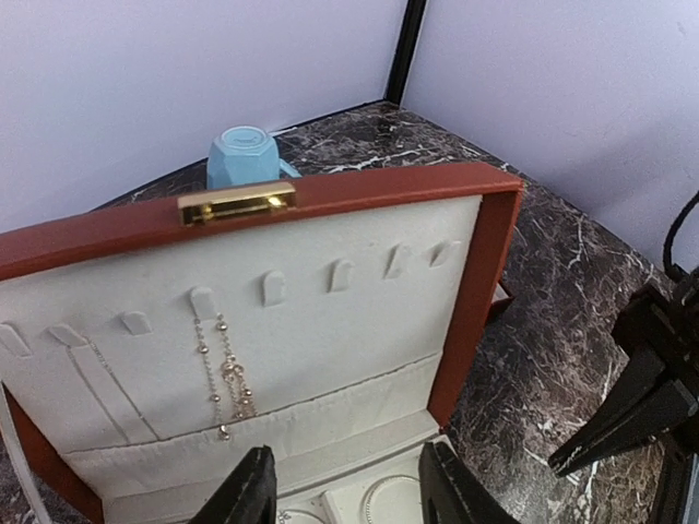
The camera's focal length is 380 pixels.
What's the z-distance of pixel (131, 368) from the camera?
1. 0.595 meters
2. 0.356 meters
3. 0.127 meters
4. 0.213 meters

3.

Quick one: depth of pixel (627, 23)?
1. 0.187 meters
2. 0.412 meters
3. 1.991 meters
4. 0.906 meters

2.

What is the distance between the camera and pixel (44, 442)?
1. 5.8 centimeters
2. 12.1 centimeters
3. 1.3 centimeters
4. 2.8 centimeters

2.

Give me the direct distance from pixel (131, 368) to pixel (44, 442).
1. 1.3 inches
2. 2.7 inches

2.

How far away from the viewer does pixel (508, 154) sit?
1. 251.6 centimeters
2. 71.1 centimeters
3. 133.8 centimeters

2.

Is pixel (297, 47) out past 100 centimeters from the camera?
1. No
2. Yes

1.

